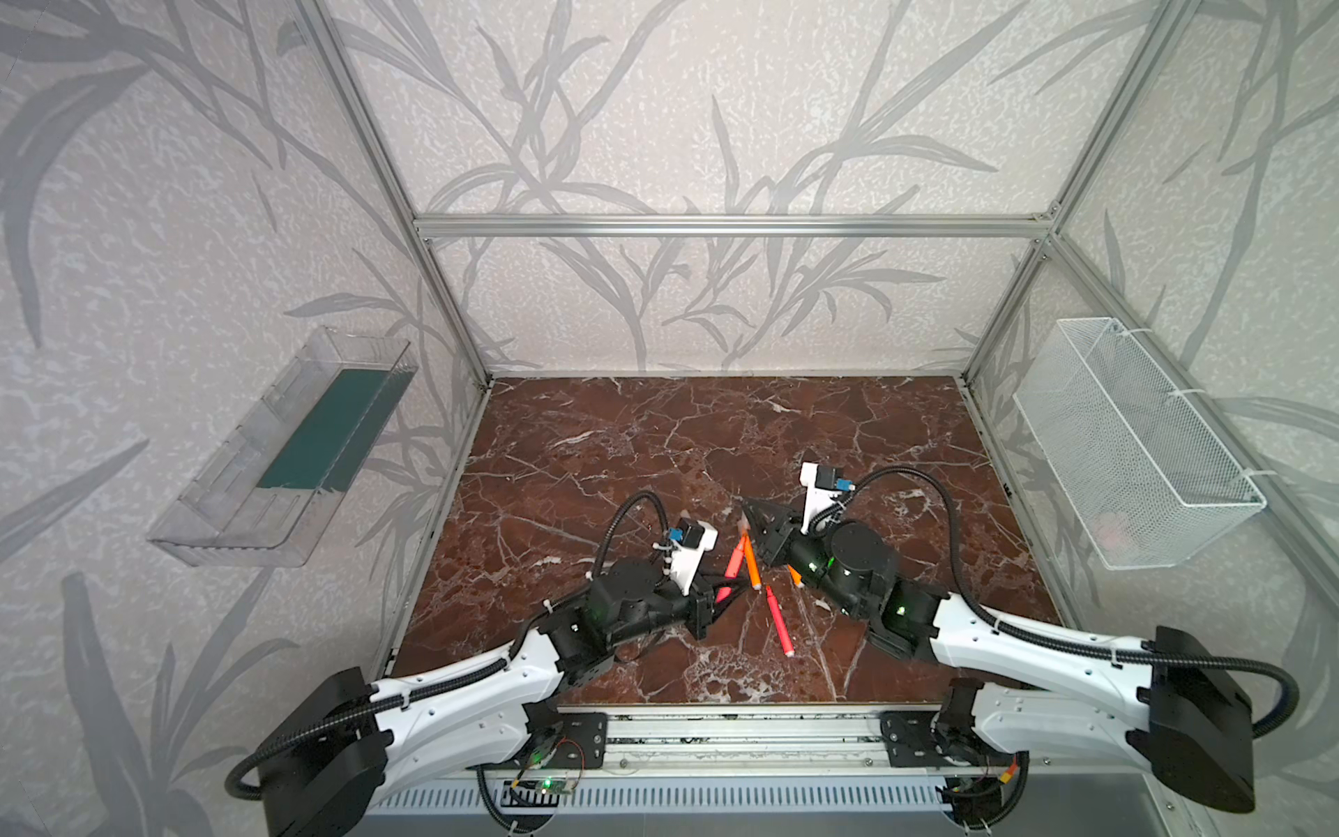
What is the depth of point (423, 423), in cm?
104.1
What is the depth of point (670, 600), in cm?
66.1
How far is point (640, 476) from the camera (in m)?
1.06
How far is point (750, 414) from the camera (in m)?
1.17
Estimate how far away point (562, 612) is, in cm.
61.9
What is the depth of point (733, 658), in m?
0.83
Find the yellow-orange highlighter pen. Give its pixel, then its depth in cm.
(754, 576), 90.7 cm
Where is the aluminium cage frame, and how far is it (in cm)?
(478, 365), 122.6 cm
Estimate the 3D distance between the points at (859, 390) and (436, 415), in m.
0.95
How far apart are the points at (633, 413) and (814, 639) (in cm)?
60.1
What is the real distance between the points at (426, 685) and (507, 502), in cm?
56.3
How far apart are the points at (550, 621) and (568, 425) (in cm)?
60.1
